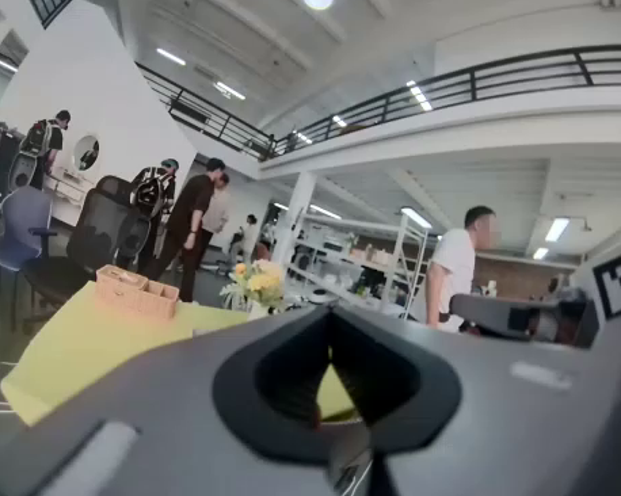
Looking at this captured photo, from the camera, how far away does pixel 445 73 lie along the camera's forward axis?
6.591ft

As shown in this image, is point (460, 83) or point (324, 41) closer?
point (460, 83)

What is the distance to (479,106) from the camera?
4.534 feet

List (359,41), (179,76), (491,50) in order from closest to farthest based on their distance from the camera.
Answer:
1. (491,50)
2. (359,41)
3. (179,76)

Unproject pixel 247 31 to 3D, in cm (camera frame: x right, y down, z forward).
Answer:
(-194.3, -585.6, 367.3)

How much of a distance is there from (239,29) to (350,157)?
17.608 feet

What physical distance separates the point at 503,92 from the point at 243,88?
274.48 inches

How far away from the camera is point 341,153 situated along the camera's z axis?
3.062 metres

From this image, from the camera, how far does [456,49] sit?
198.3 centimetres

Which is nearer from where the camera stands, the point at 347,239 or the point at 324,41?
the point at 347,239

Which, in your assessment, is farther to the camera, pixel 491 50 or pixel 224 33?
pixel 224 33

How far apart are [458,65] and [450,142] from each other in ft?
6.481

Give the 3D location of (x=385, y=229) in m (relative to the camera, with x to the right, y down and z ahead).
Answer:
(0.919, -0.208, 2.392)

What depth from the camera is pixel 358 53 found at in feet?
11.512

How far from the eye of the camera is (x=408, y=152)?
6.929ft

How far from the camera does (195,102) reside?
4351mm

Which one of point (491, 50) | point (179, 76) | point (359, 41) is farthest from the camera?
point (179, 76)

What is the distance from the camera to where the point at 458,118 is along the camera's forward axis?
61.37 inches

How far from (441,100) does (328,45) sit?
412.5cm

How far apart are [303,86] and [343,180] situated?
11.233 feet

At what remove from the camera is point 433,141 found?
6.131 feet

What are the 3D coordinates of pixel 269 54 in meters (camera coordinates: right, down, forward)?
(-1.388, -5.672, 4.428)

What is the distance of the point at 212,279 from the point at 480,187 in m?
5.306
